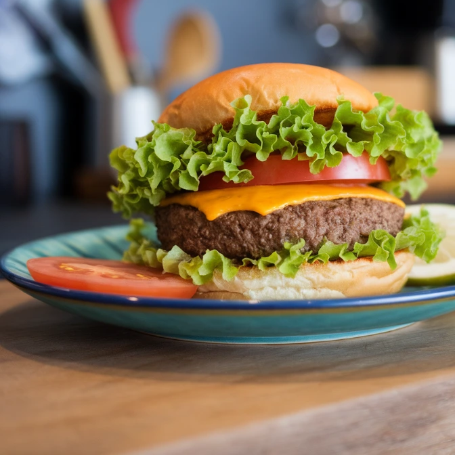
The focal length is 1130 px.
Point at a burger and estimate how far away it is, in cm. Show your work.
Location: (279, 185)
Opposite edges: (117, 185), (426, 185)
Size in pixels = 426 − 117 = 309 px
Real size ≈ 13.4 cm
Distance = focal length × real size / size in pixels = 1130 × 13.4 / 309 = 49.0 cm
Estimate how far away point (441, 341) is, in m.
0.44
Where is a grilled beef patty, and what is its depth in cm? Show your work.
Location: (275, 227)
Opposite edges: (158, 235), (403, 214)
Size in pixels = √((403 − 158)² + (235 − 214)²) = 246 px
Real size ≈ 10.6 cm
Distance = focal length × real size / size in pixels = 1130 × 10.6 / 246 = 48.7 cm
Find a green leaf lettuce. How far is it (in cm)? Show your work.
Location: (284, 137)
Opposite edges: (114, 167), (433, 132)
Size in pixels = √((433 − 114)² + (167 − 132)²) = 321 px
Real size ≈ 14.1 cm
Distance = focal length × real size / size in pixels = 1130 × 14.1 / 321 = 49.6 cm
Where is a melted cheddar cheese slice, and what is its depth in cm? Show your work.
Location: (273, 198)
Opposite edges: (160, 204), (399, 200)
Size in pixels = √((399 − 160)² + (204 − 200)²) = 239 px
Real size ≈ 10.3 cm
Distance = focal length × real size / size in pixels = 1130 × 10.3 / 239 = 48.7 cm
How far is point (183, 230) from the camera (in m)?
0.50
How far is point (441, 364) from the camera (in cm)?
41.6
